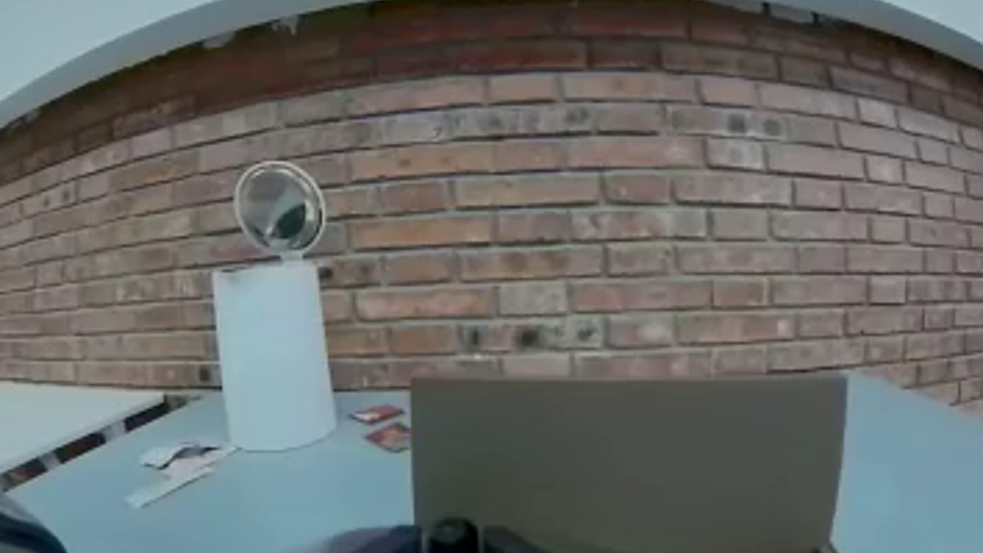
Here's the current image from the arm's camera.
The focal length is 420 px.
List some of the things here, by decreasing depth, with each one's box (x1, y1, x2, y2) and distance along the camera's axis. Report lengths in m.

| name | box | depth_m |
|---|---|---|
| round mirror | [233, 161, 325, 256] | 0.528 |
| white cylinder | [214, 261, 336, 450] | 0.455 |

